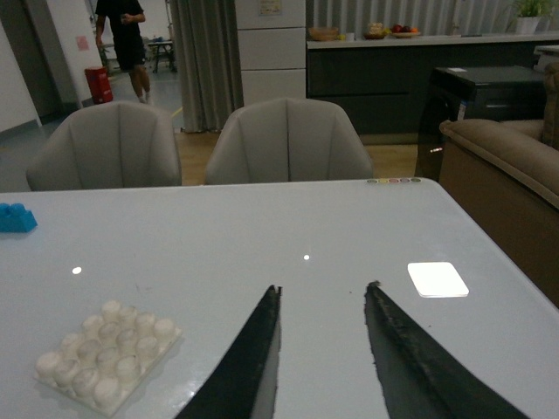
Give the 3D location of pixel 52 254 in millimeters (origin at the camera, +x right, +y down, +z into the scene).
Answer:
(-442, 80, 671)

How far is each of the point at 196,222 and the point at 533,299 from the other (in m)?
0.623

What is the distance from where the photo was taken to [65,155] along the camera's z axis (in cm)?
102.3

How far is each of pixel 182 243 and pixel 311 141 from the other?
48.8 centimetres

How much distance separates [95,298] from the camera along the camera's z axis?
1.828ft

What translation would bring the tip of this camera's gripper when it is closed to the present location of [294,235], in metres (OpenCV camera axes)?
(0.022, 0.021, 0.598)

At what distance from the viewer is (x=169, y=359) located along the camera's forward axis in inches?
17.74

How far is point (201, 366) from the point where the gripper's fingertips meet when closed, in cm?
39.5

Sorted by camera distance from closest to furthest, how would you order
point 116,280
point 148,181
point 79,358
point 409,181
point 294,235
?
point 79,358 → point 116,280 → point 294,235 → point 409,181 → point 148,181

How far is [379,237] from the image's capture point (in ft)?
2.221

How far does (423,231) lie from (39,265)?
73.5 centimetres

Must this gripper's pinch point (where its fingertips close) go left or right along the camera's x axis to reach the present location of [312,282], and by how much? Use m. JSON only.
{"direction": "right", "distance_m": 0.046}

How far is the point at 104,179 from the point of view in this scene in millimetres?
1051

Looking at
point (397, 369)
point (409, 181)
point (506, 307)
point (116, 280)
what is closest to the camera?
point (397, 369)

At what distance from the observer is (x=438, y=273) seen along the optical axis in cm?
58.2

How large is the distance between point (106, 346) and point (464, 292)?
519 mm

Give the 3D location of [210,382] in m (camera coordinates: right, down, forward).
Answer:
(-0.013, 0.032, 0.065)

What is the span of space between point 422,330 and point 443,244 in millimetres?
635

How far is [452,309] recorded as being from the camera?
51.3cm

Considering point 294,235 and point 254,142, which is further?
point 254,142

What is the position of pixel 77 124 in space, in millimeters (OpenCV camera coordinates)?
(-602, -266, 1026)

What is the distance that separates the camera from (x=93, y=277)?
607 millimetres

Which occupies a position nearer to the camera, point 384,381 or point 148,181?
point 384,381

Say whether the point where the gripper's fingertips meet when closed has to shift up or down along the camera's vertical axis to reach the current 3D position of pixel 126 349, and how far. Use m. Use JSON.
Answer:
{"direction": "down", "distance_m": 0.147}

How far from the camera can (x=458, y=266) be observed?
595 mm

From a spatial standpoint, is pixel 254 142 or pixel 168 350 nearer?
pixel 168 350

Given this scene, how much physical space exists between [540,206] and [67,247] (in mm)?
1238
